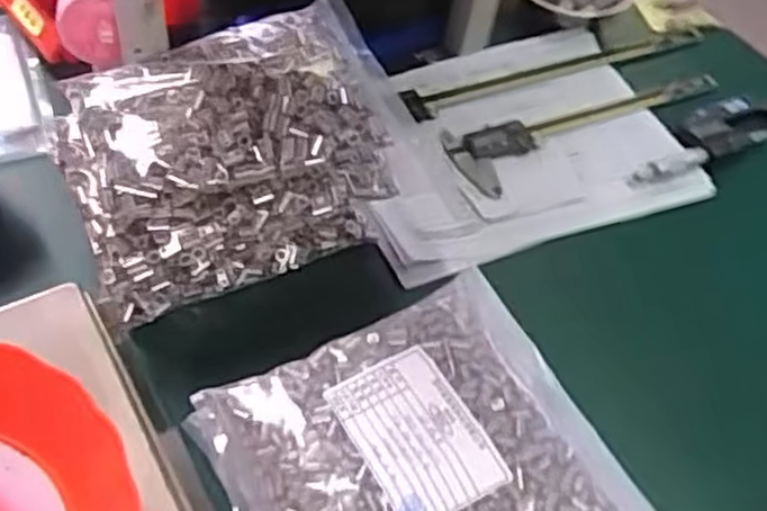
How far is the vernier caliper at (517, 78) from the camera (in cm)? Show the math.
Edge pixels: (403, 105), (694, 42)
True size ≈ 28.0 cm
Size in the image = sqrt((694 - 403)^2 + (105 - 42)^2) = 298 px
Focal length ≈ 840 px
Distance = focal length * true size / size in the image = 840 * 28.0 / 298 = 78.9 cm
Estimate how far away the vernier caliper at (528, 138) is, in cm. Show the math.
Edge pixels: (446, 154), (715, 88)
True size ≈ 24.5 cm
Size in the image = sqrt((715 - 446)^2 + (154 - 88)^2) = 277 px
Distance = focal length * true size / size in the image = 840 * 24.5 / 277 = 74.3 cm
